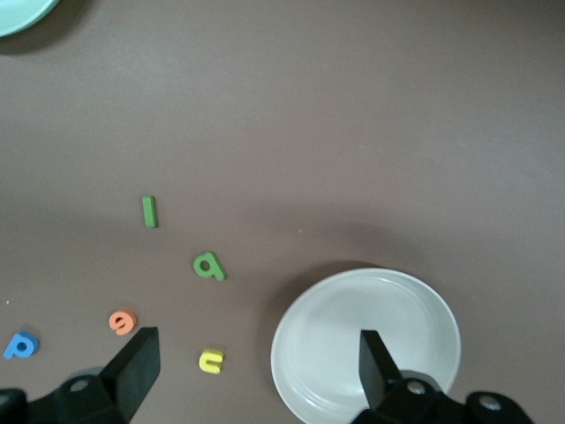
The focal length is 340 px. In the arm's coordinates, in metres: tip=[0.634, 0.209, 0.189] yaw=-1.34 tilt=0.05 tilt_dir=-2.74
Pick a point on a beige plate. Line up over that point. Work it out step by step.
Beige plate: at (334, 340)
Where the gripper would land: (270, 240)
Offset right in the picture ≈ 0.067 m
Offset up in the picture ≈ -0.113 m
Picture right, in the arm's axes = (cos(yaw), sin(yaw)) = (cos(-1.34), sin(-1.34)) = (0.229, -0.973)
Picture up, in the arm's axes = (-sin(yaw), cos(yaw)) = (0.973, 0.229)
Move = offset right × picture right + offset up × picture up = 0.067 × (0.229, -0.973) + (-0.113) × (0.973, 0.229) = (-0.095, -0.091) m
Target = tip + move = (0.634, 0.209) + (-0.095, -0.091) = (0.539, 0.118) m
Distance to move = √((-0.095)² + (-0.091)²) = 0.132 m
Lined up before moving (within 0.02 m)? 0.132 ≥ 0.02, so no
